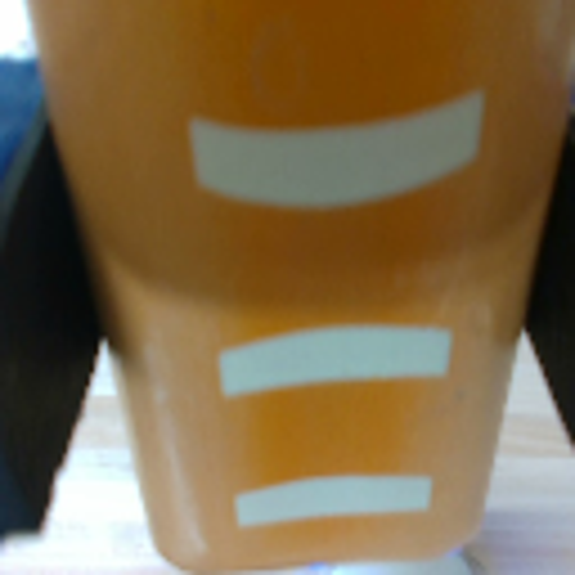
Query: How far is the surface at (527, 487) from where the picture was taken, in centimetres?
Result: The surface at (527, 487) sits about 44.5 centimetres away.
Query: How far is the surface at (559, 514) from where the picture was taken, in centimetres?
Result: The surface at (559, 514) sits about 45.8 centimetres away.
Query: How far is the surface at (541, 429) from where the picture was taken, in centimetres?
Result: The surface at (541, 429) sits about 41.5 centimetres away.
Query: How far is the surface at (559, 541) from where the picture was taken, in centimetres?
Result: The surface at (559, 541) sits about 47.1 centimetres away.
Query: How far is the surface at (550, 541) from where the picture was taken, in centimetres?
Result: The surface at (550, 541) sits about 47.3 centimetres away.
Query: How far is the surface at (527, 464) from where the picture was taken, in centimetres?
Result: The surface at (527, 464) sits about 43.4 centimetres away.
